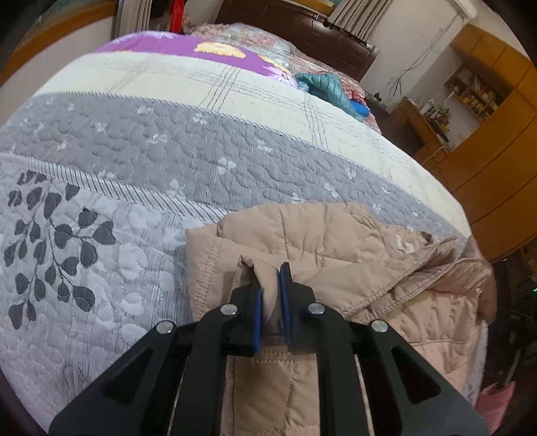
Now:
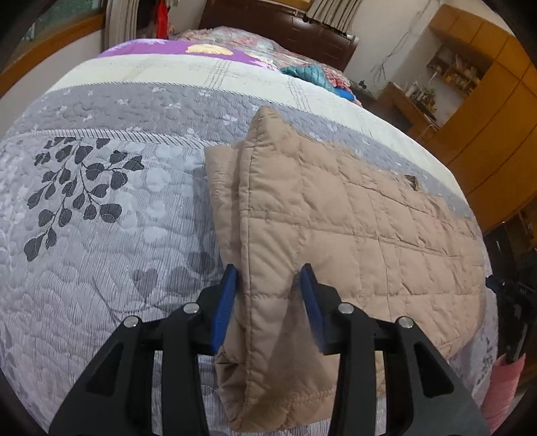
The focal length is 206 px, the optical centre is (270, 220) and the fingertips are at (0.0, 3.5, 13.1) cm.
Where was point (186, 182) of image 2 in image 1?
[166, 269]
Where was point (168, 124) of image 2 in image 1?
[148, 169]
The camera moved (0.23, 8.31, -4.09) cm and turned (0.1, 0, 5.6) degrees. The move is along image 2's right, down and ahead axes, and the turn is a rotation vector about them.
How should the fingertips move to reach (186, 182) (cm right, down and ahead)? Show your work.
Same point in image 1: (166, 269)
Lens distortion: too large to triangulate
Estimated depth ≈ 18.4 cm
Right of the camera ≈ -8.0 cm
Down from the camera ≈ -3.6 cm
Offset = (right, down, depth) − fingertips = (-8.0, -3.6, 18.4) − (0.0, 3.5, 13.1) = (-8.0, -7.1, 5.3) cm
Between the fingers? no
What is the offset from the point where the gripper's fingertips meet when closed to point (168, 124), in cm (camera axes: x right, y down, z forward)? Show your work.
Same point in image 1: (148, 169)
Lens distortion: too large to triangulate
Estimated depth ≈ 21.3 cm
Right of the camera ≈ -12.7 cm
Down from the camera ≈ -12.0 cm
Offset = (right, down, depth) − fingertips = (-12.7, -12.0, 21.3) − (0.0, 3.5, 13.1) = (-12.7, -15.5, 8.2) cm
Between the fingers? no
